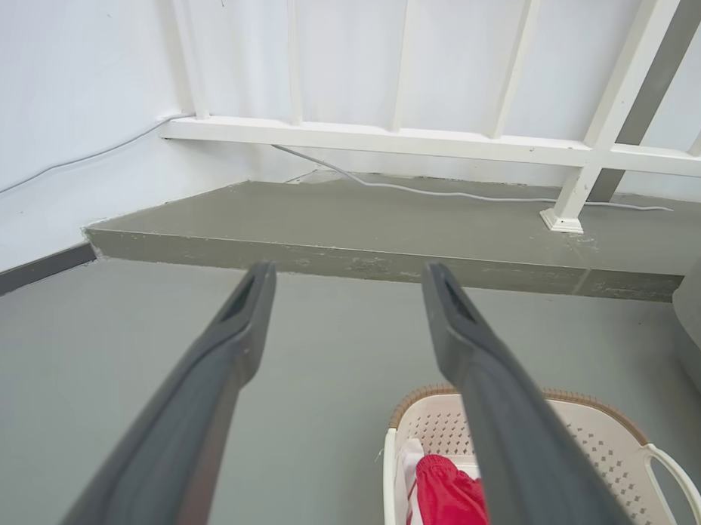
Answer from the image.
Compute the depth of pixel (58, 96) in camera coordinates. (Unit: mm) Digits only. 577
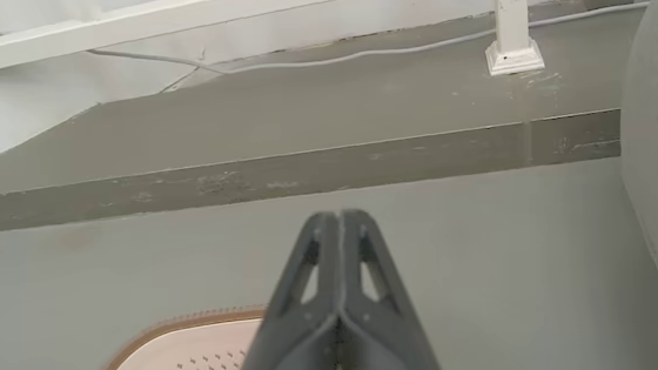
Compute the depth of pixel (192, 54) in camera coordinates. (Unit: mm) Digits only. 1089
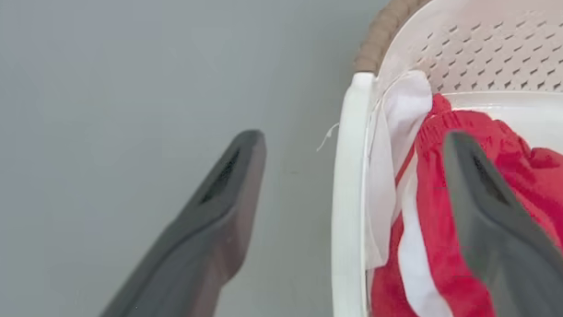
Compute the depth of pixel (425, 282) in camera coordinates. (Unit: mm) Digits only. 195
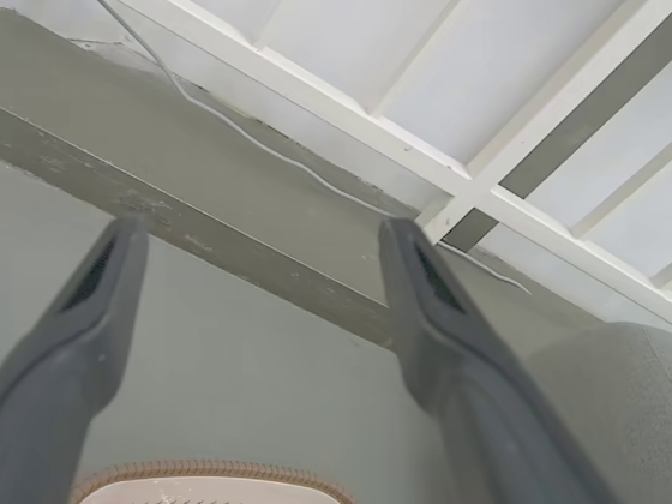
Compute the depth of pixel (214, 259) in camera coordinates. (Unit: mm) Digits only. 821
